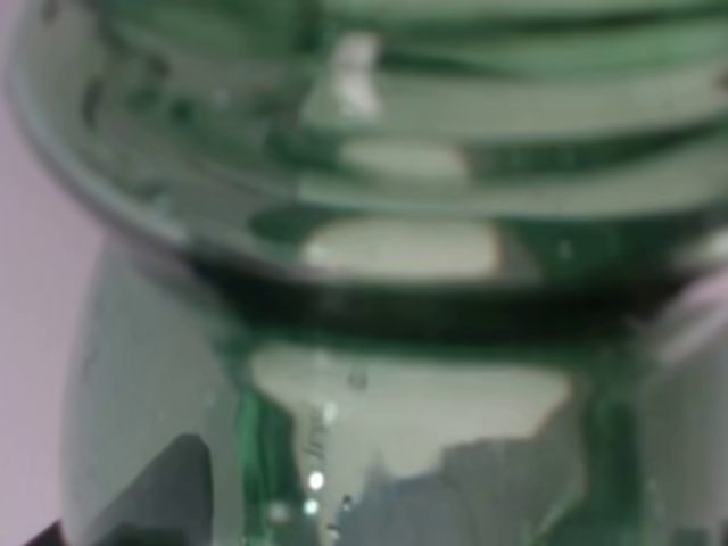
Q1. How far is the spot at (65,315) from where the picture was taken?
(A) 14.5 centimeters
(B) 25.8 centimeters
A1. B

Q2. For the log: distance between the spot at (97,221) and the spot at (105,188)?
(A) 1.3 centimeters
(B) 2.4 centimeters
A2. A

Q3. For this image, is the spot at (61,165) less than 10 centimeters away from the camera?
(A) Yes
(B) No
A3. B

Q4. What's the depth to the spot at (97,221)?
(A) 27.0 centimeters
(B) 57.0 centimeters
A4. A

